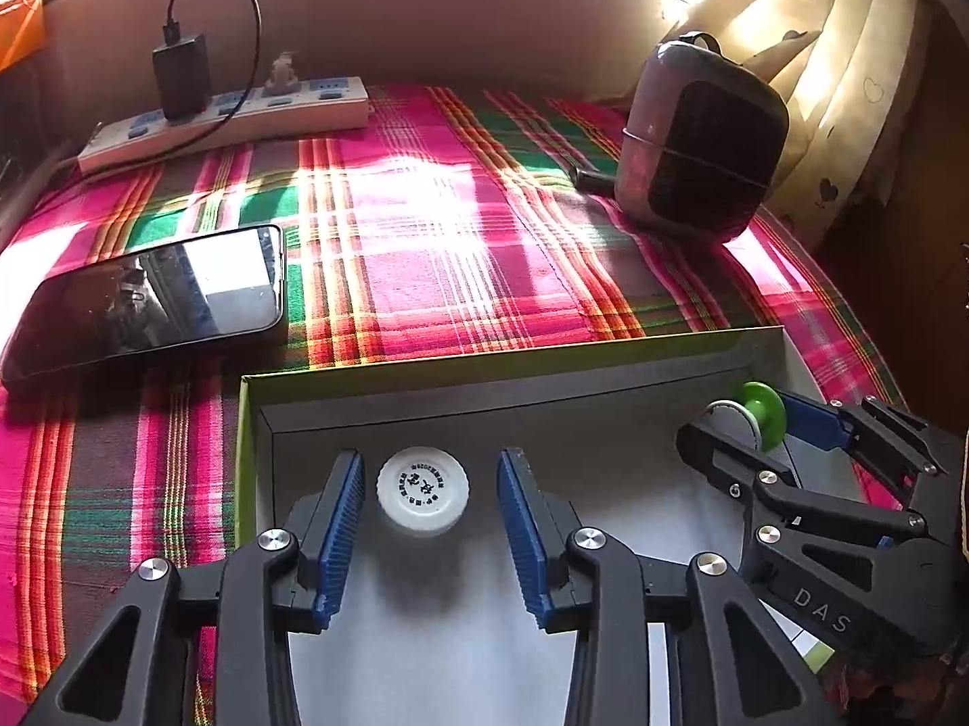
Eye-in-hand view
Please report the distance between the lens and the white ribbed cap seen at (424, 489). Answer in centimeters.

11.6 centimeters

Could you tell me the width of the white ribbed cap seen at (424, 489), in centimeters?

2.7 centimeters

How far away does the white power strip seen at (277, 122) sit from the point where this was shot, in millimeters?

272 millimeters

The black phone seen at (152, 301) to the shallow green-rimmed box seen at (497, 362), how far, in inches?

5.9 inches

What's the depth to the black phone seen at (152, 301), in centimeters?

15.7 centimeters

